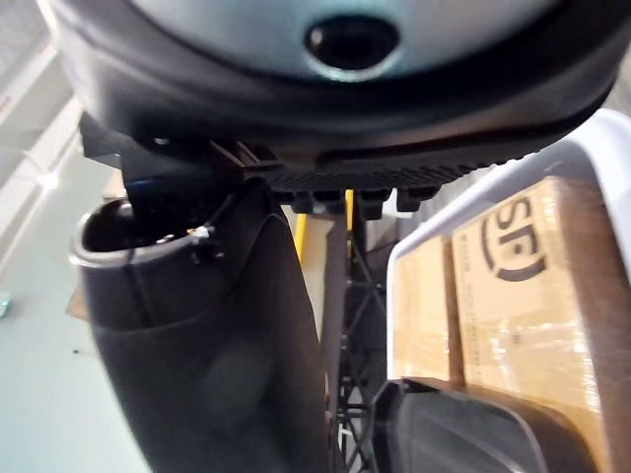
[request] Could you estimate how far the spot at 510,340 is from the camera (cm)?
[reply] 23.8 centimeters.
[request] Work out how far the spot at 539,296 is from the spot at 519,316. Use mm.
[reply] ~25 millimeters
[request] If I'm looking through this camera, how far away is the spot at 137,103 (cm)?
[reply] Around 5.3 centimeters.
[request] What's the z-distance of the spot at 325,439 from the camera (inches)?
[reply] Estimated at 3.6 inches.
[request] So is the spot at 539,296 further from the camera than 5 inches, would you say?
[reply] yes
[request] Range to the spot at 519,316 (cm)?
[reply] Depth: 23.1 centimeters.
